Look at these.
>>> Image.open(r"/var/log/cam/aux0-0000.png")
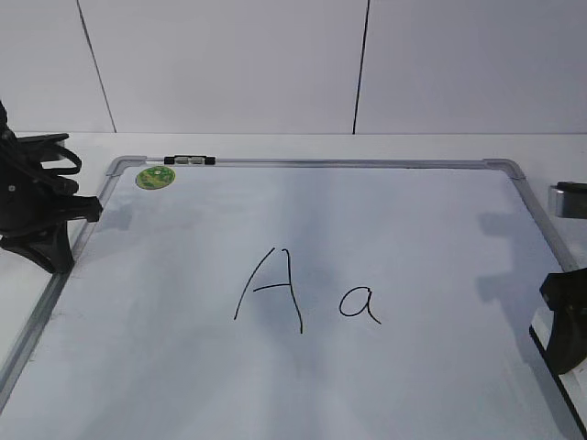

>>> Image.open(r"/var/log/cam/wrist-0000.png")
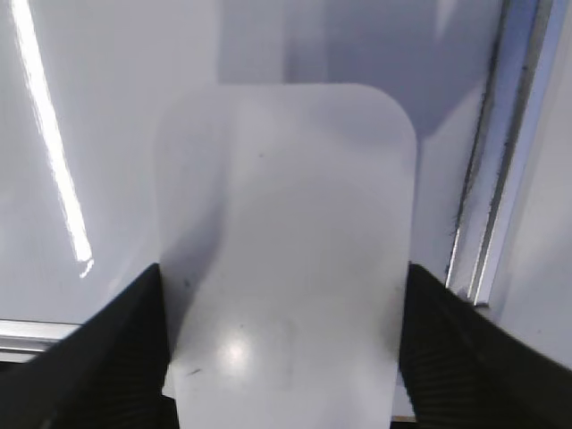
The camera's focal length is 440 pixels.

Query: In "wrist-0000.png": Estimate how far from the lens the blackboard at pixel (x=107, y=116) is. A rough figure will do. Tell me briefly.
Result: The depth is 17 centimeters.
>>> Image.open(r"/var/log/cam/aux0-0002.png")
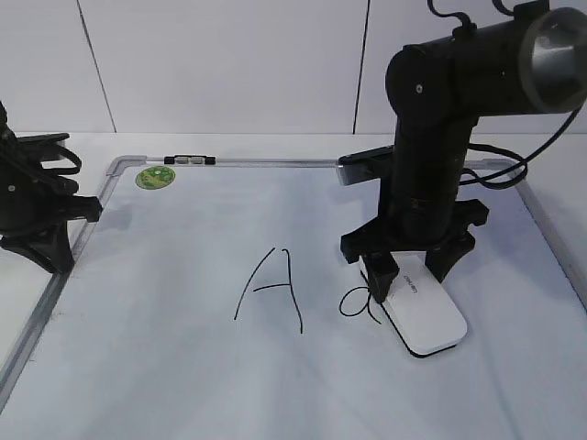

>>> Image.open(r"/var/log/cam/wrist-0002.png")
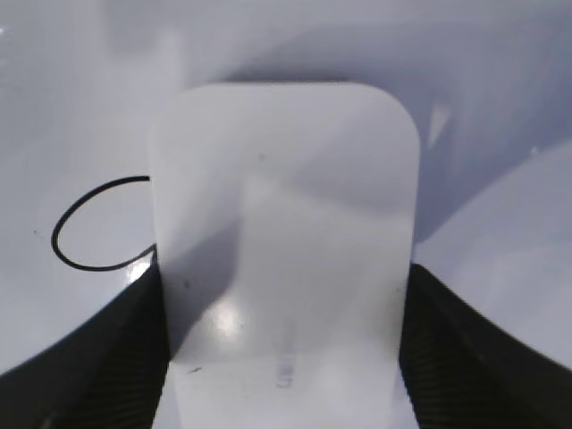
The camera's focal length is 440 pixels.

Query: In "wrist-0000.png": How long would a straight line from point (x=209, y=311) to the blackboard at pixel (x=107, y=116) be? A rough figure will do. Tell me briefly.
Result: approx 10 centimeters
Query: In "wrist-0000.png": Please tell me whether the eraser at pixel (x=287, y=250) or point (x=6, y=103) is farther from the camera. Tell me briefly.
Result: Point (x=6, y=103) sits farther back.
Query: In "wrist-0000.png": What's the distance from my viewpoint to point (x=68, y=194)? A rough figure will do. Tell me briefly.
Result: 18 centimeters from the camera.
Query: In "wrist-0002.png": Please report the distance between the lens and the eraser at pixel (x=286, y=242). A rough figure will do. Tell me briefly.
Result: 10 centimeters, roughly.
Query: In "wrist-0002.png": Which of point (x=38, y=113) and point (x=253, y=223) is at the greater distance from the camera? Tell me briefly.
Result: Point (x=38, y=113) is farther.
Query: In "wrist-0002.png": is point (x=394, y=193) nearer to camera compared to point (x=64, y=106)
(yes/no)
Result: yes
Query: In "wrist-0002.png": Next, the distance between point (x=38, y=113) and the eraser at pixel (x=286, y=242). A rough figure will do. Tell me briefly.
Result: Approximately 8 centimeters.
